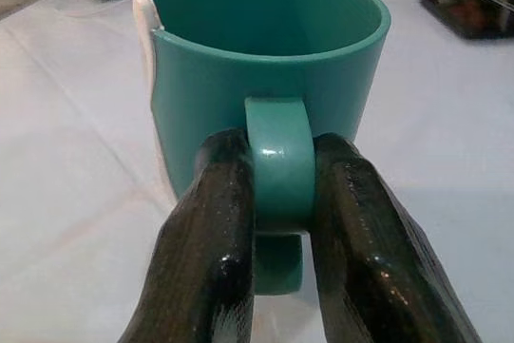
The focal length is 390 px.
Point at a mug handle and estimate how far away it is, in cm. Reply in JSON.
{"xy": [278, 130], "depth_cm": 8.5}
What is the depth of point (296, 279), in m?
0.093
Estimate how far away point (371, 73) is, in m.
0.109
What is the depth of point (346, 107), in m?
0.106
